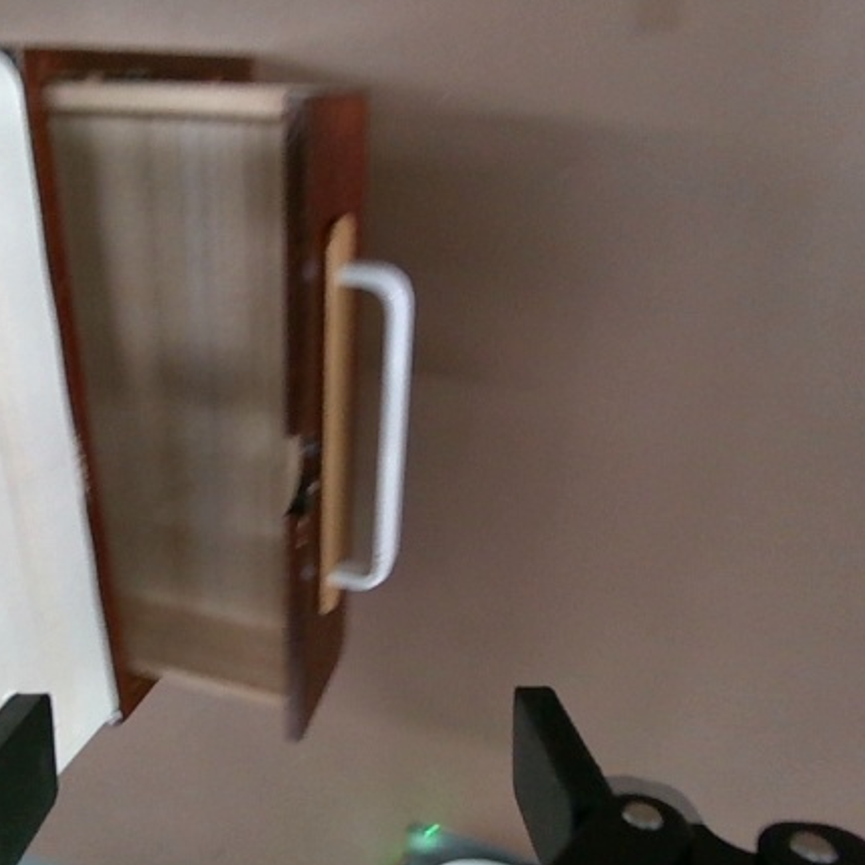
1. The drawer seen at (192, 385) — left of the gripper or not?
yes
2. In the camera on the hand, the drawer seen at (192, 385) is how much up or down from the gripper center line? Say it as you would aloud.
thirty-two millimetres up
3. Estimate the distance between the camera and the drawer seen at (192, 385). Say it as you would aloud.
three hundred seventy millimetres
